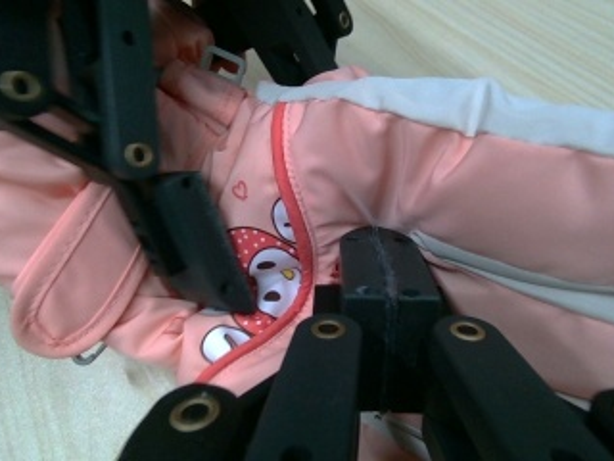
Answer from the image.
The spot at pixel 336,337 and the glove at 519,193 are 4.8 cm apart.
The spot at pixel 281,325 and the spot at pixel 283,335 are 0.2 cm apart.
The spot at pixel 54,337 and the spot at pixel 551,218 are 11.1 cm apart.
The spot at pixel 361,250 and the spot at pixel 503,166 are 3.4 cm apart.
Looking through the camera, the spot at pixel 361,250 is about 9.1 cm away.
